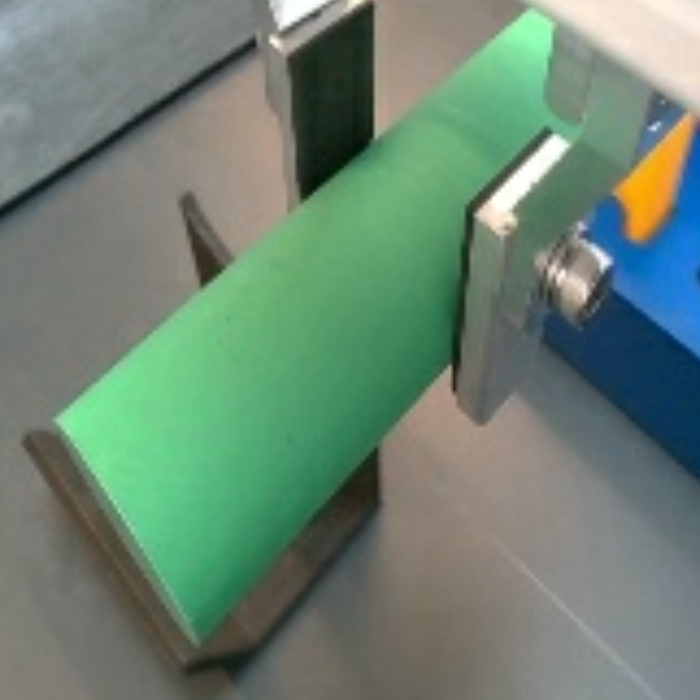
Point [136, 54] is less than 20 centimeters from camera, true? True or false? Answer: False.
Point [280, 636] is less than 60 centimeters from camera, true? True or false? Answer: True.
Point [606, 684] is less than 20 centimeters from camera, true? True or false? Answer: False.
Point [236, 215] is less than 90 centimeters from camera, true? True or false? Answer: True.
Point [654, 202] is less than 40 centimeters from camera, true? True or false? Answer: True.
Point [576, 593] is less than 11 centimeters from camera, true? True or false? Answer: False.
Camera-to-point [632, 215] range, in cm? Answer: Close to 31.8 centimeters.
